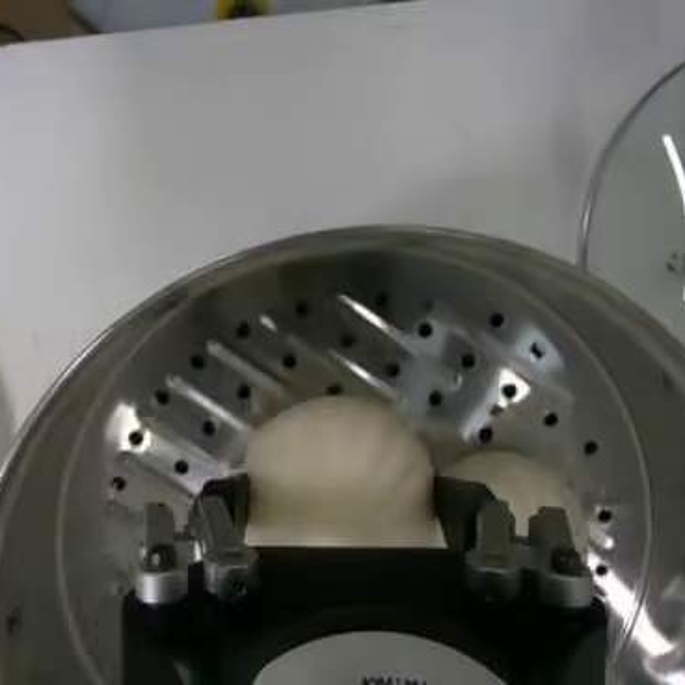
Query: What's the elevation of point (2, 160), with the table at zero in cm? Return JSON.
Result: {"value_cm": 0.0}
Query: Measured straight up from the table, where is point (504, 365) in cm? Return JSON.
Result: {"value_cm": 15.1}
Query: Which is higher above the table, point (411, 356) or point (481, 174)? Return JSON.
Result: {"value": "point (411, 356)"}
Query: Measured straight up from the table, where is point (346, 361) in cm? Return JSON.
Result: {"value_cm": 15.0}
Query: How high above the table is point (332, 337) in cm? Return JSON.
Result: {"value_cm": 15.1}
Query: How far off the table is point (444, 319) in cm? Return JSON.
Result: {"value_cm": 15.1}
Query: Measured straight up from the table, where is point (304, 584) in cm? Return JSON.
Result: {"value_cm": 30.3}
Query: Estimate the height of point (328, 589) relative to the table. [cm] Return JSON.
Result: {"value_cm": 30.4}
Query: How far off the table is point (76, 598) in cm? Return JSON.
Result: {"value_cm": 15.5}
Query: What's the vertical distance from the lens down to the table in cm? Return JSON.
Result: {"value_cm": 42.2}
